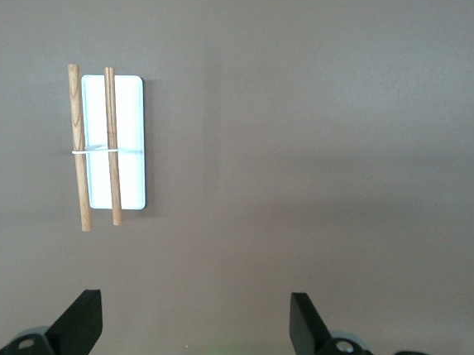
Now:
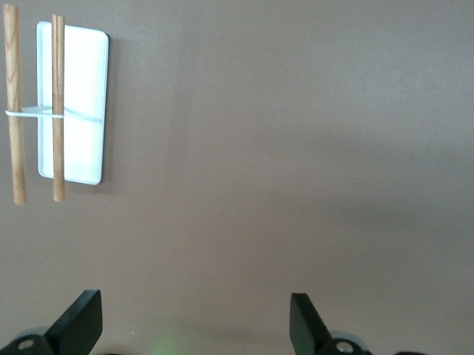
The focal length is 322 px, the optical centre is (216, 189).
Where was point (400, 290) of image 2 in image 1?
[429, 267]
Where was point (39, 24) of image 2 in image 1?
[83, 77]
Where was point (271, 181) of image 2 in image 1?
[298, 184]
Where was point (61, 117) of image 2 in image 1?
[116, 150]
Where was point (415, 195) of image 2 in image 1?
[427, 178]
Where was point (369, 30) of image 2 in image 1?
[362, 44]
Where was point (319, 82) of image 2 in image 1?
[327, 92]
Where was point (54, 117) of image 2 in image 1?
[110, 151]
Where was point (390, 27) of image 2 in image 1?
[379, 40]
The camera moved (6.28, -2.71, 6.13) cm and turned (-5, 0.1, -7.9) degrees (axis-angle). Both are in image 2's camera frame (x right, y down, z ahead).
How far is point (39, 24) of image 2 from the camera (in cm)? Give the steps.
Same point in image 1: (83, 77)
Lens distortion: small
With the camera's turn undone = (83, 77) rotated by (5, -0.1, 7.9) degrees = (97, 26)
Parallax in x = 97 - 39 = 58 px
Pixels from centre = 97 - 216 = -119 px
Depth = (focal length * move right - pixels from centre * move ahead) / parallax = (322 * 6.28 - (-119) * 6.13) / 58 = (2022.16 - (-729.47)) / 58 = 2751.63 / 58 = 47.4 cm
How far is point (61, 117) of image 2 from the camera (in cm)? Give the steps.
Same point in image 1: (116, 150)
Lens distortion: small
With the camera's turn undone = (116, 150) rotated by (5, -0.1, 7.9) degrees = (122, 107)
Parallax in x = 122 - 61 = 61 px
Pixels from centre = 122 - 216 = -94 px
Depth = (focal length * move right - pixels from centre * move ahead) / parallax = (322 * 6.28 - (-94) * 6.13) / 61 = (2022.16 - (-576.22)) / 61 = 2598.38 / 61 = 42.6 cm
